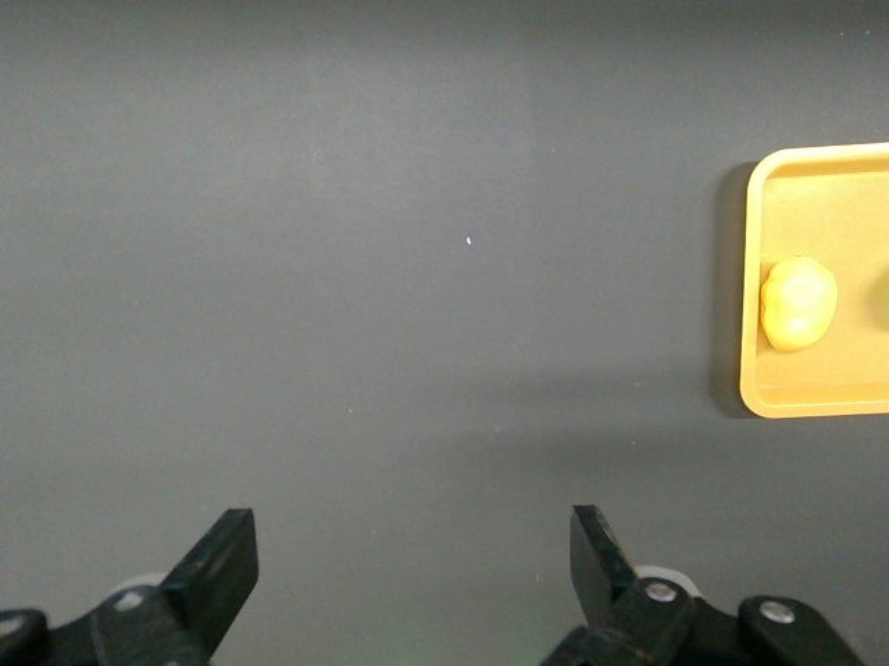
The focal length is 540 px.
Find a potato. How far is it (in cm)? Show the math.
Position in the image: (799, 304)
Edge pixels: (798, 257), (798, 350)
Size in the image = 350 - 257 = 93 px
True size ≈ 8.9 cm
Distance from the camera = focal length * true size / size in the image = 540 * 8.9 / 93 = 51.7 cm
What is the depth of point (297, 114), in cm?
53.3
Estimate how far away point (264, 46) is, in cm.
52.4
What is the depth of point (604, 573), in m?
0.116
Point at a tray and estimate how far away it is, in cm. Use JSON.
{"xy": [834, 194], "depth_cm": 53.0}
